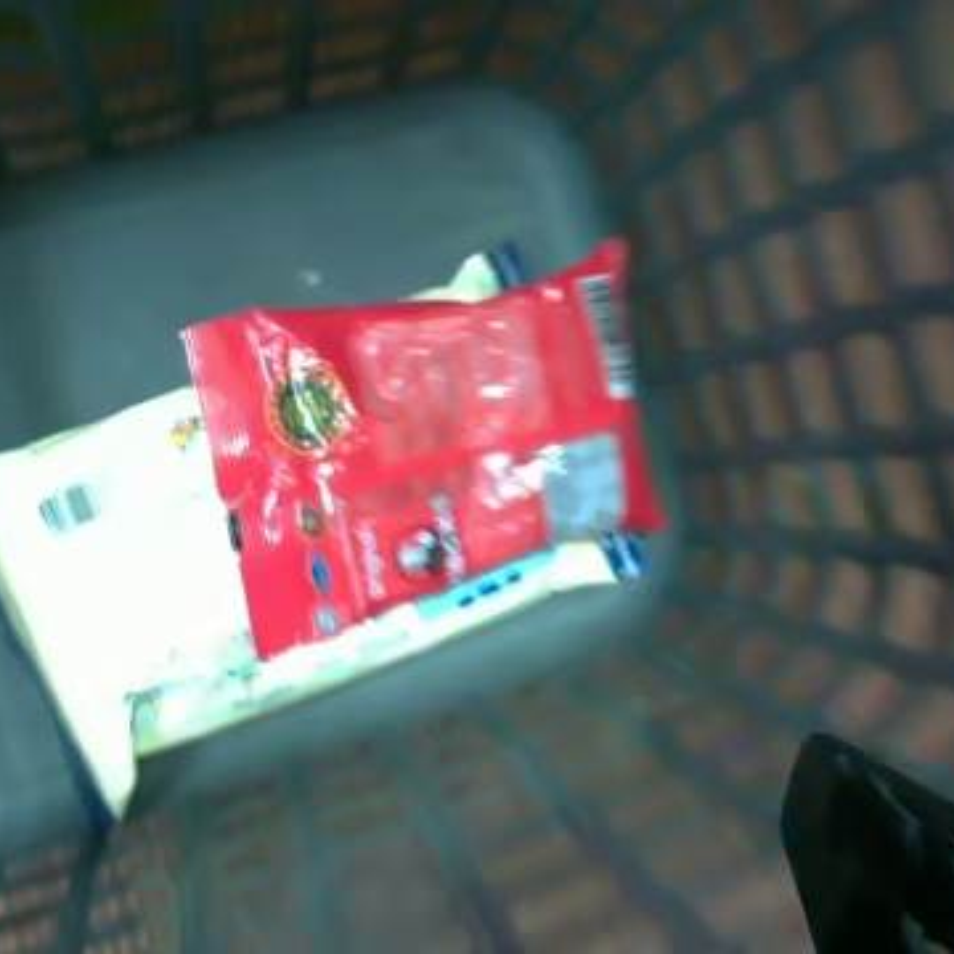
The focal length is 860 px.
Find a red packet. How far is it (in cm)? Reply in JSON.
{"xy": [420, 435], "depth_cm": 28.7}
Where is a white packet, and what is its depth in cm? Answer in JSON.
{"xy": [104, 573], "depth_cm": 28.4}
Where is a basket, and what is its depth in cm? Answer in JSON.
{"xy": [886, 398], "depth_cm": 23.1}
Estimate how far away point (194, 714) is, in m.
0.300
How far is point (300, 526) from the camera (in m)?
0.284
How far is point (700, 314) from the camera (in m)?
0.294
